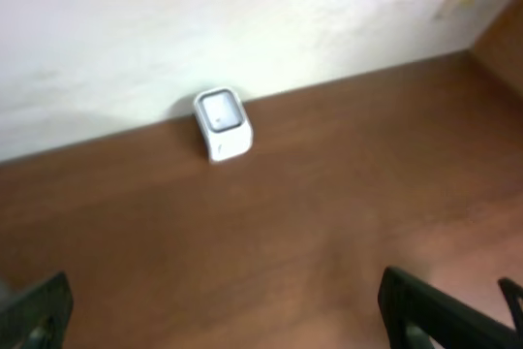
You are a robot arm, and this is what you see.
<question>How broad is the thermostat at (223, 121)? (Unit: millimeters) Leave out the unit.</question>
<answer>95</answer>
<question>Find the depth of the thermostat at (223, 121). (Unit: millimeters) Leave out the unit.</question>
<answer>617</answer>
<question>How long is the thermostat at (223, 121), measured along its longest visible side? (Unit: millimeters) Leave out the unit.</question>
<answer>139</answer>
